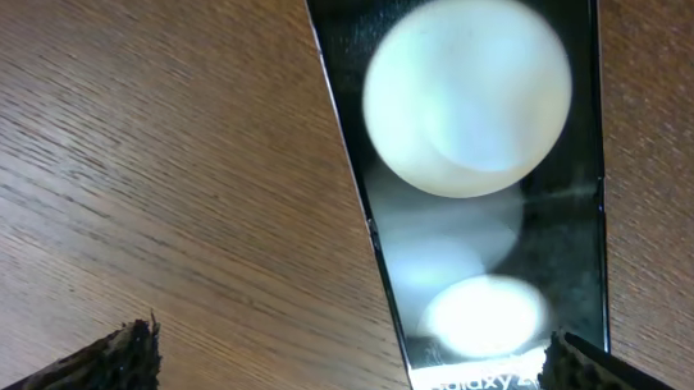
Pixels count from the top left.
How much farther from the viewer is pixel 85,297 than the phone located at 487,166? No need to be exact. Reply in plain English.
Roughly 5 cm.

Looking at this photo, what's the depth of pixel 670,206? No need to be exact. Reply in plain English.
Close to 12 cm.

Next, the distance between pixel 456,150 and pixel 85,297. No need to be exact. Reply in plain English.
They're about 16 cm apart.

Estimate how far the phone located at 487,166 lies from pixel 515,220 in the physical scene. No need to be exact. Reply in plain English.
Estimated: 2 cm.

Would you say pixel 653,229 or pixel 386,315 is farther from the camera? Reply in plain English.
The farther one is pixel 386,315.

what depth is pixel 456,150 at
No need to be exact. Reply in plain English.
The depth is 12 cm.

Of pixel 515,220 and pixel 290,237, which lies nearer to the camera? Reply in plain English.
I'd say pixel 515,220.

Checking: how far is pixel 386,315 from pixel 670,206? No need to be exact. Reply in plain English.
They're about 10 cm apart.

